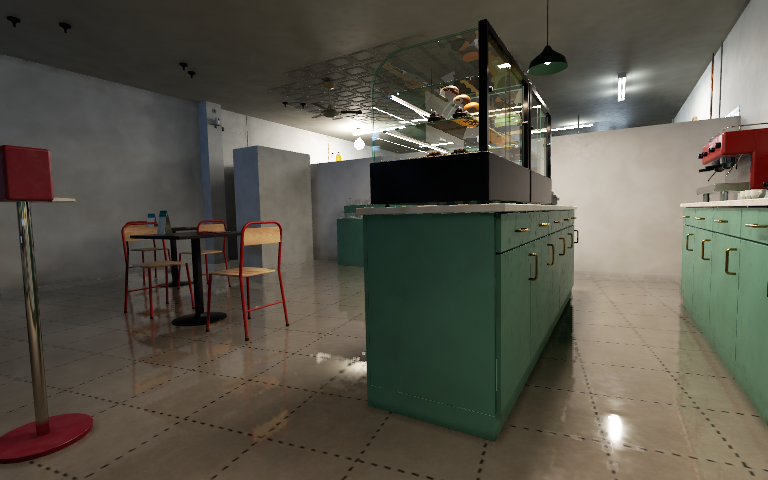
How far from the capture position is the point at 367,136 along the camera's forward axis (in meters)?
10.435

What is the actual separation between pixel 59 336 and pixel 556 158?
5.577 meters

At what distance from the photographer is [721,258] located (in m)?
2.140

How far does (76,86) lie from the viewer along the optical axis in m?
5.468

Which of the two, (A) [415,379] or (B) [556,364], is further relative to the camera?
(B) [556,364]

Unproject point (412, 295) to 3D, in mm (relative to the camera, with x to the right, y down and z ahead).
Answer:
(118, 230, 1591)

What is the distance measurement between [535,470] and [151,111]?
728.7cm

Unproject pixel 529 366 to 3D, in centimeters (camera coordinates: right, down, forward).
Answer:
(76.8, 66.8, 202.4)

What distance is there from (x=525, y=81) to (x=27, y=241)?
2.343 m

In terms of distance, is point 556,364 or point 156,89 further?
point 156,89

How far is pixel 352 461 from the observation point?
1.358 meters

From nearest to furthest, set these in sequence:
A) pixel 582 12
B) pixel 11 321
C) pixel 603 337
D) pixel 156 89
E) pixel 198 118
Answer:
pixel 603 337
pixel 11 321
pixel 582 12
pixel 156 89
pixel 198 118

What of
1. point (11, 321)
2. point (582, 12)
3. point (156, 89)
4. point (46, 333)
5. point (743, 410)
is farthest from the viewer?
point (156, 89)

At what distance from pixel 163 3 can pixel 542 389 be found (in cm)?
462.5

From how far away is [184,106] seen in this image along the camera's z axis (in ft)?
22.420

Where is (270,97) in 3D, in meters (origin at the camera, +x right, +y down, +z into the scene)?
(-2.015, -2.530, 6.806)

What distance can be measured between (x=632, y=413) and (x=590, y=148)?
4134 millimetres

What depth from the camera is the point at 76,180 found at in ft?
18.002

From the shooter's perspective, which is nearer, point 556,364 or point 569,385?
point 569,385

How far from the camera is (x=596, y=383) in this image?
1.921 metres

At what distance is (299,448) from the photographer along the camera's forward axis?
144.1cm

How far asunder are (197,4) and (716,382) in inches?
196.44

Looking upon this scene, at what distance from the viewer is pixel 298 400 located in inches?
71.41
